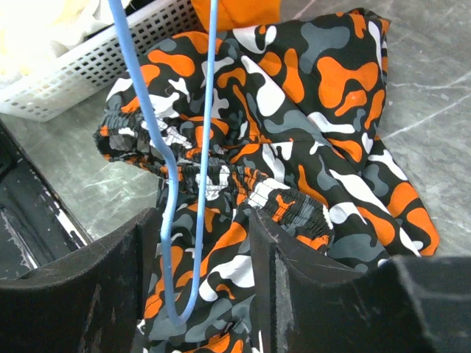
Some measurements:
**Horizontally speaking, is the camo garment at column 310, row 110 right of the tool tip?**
Yes

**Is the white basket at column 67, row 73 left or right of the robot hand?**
Looks like left.

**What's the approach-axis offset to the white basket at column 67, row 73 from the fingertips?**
I'd say 0.235 m.

